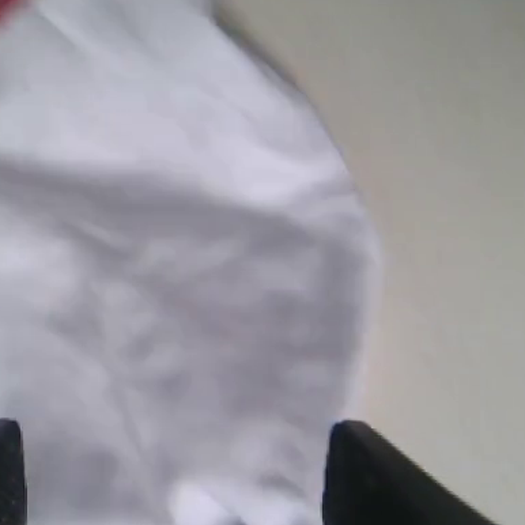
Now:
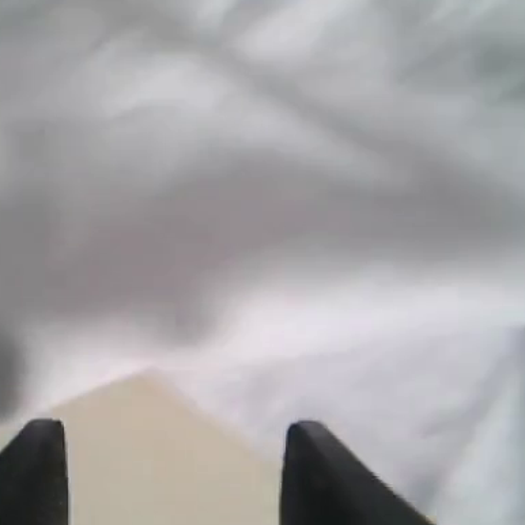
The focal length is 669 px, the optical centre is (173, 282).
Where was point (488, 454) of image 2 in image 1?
out of view
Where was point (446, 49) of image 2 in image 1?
[347, 342]
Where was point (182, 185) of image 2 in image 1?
[125, 504]
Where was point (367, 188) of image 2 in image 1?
[283, 481]
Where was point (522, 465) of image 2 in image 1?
out of view
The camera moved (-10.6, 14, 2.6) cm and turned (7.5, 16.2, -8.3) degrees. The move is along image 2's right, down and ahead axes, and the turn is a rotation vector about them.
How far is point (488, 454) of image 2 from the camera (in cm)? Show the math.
Match in image 1: out of view, so can't triangulate
Estimated depth ≈ 21.9 cm
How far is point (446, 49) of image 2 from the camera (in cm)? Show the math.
Match in image 1: (347, 342)
Lens distortion: small
With the camera's turn undone = (347, 342) rotated by (-7.5, -16.2, 8.3) degrees = (139, 440)
Parallax in y = 440 - 49 = 391 px
Pixels from centre = 440 - 282 = 158 px
Depth = (focal length × move down - pixels from centre × move ahead) / parallax = (669 × 14 - 158 × 2.6) / 391 = (9366 - 410.8) / 391 = 8955.2 / 391 = 22.9 cm
